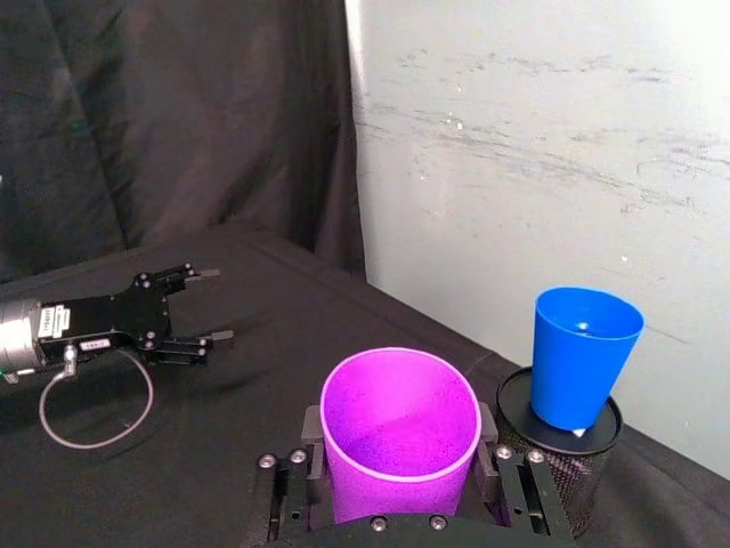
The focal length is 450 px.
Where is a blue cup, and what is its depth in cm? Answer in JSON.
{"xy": [578, 351], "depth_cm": 26.3}
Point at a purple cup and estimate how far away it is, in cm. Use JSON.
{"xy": [399, 410], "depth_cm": 17.0}
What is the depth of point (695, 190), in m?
0.54
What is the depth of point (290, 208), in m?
0.94
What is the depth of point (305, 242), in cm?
99.6
